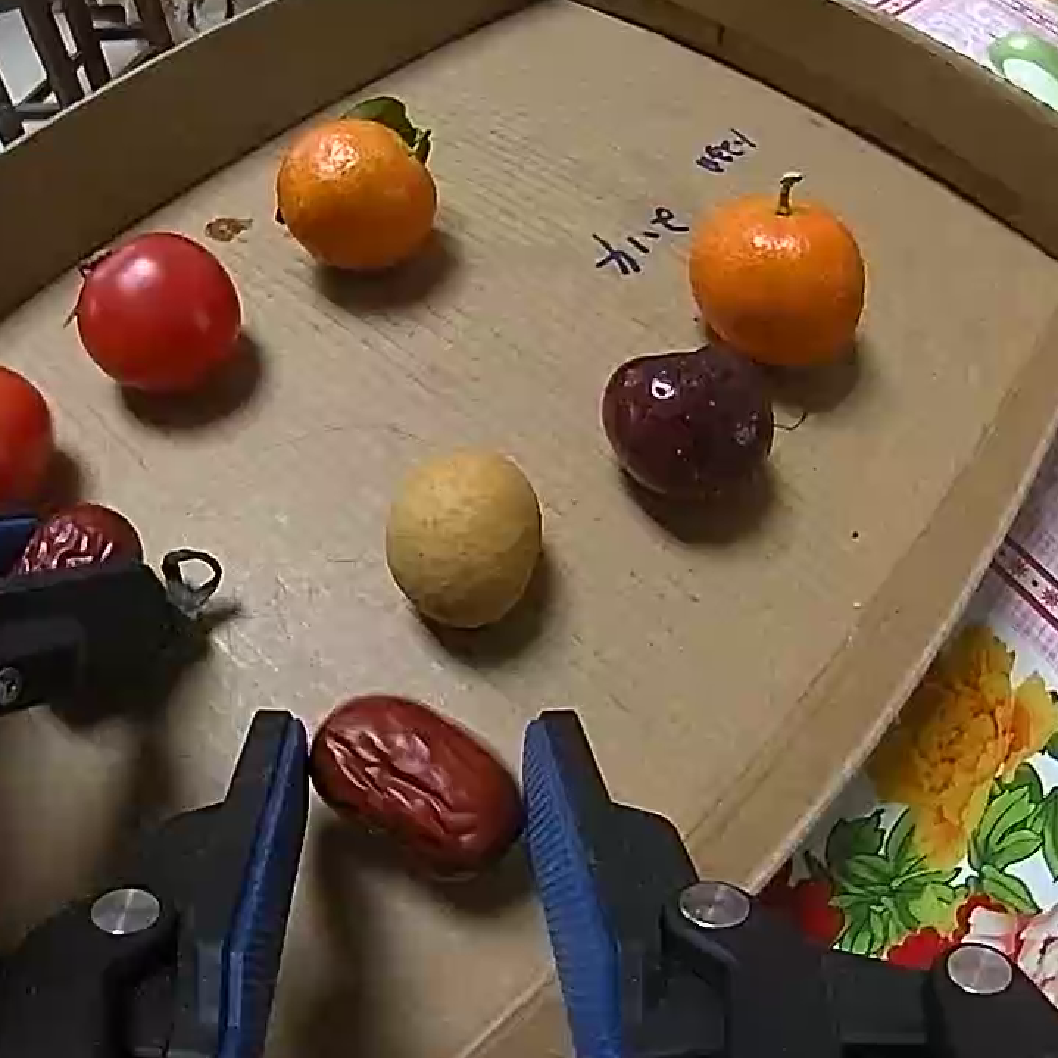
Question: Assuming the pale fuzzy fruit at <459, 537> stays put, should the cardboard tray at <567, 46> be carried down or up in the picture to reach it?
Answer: down

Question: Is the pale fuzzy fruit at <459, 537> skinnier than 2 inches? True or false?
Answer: true

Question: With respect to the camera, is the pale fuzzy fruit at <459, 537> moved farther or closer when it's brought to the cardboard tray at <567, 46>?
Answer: farther

